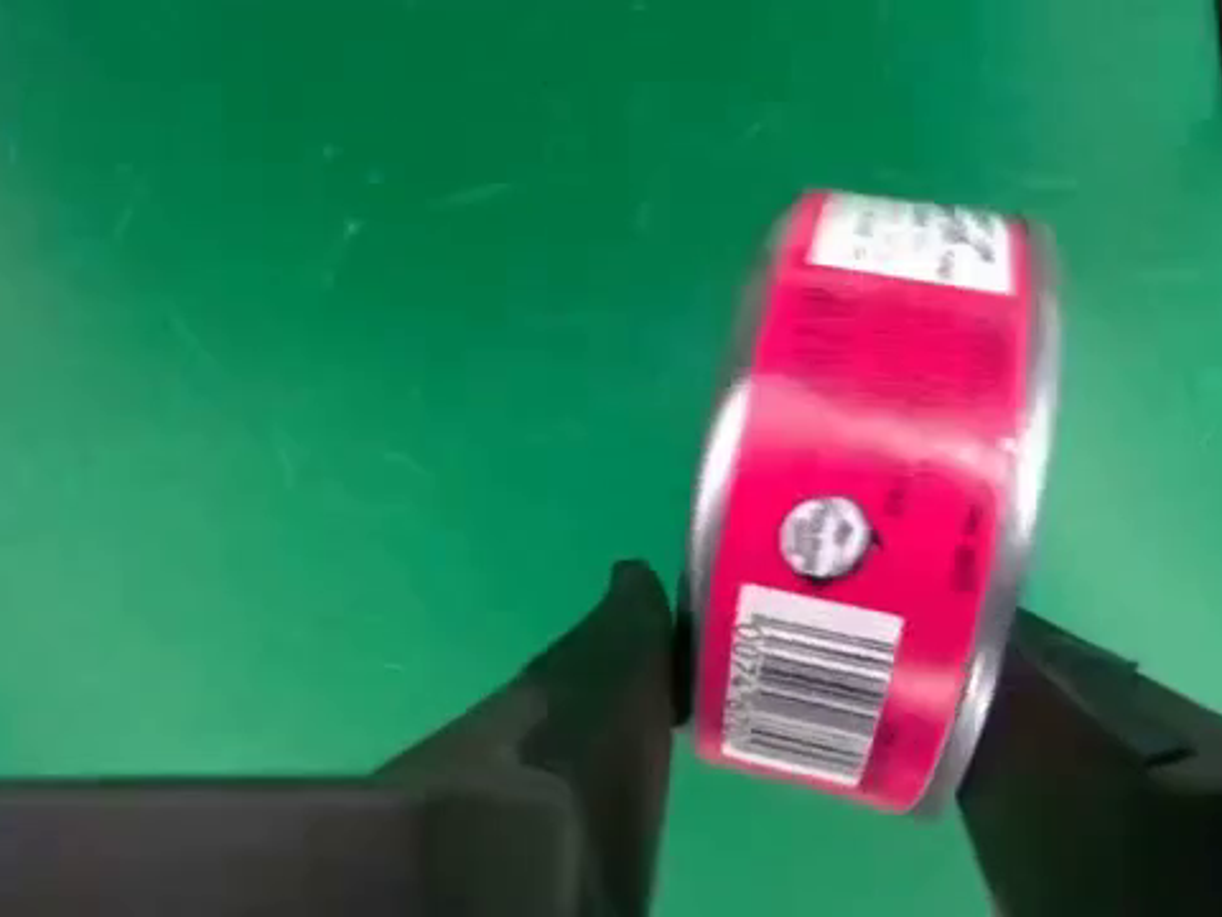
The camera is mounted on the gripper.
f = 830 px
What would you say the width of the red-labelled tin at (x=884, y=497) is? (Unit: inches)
1.2 in.
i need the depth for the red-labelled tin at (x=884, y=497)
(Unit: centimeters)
7.5 cm.
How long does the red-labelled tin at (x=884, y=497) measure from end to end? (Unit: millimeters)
64 mm.
